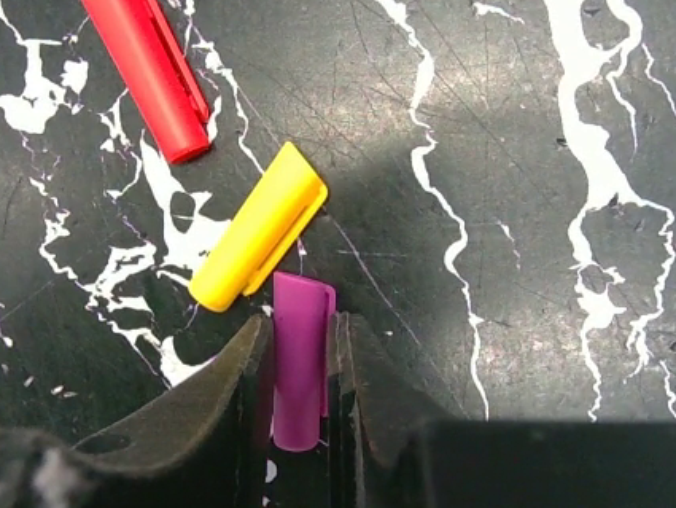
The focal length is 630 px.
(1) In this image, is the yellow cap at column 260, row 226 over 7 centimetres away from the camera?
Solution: yes
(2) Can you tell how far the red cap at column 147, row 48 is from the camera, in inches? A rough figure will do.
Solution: 5
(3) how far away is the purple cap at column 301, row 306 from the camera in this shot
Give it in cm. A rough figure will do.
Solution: 14
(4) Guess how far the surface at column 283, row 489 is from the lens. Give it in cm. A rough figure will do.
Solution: 16
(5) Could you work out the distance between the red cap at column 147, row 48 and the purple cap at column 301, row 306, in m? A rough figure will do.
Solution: 0.07
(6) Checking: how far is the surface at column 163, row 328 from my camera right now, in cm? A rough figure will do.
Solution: 16
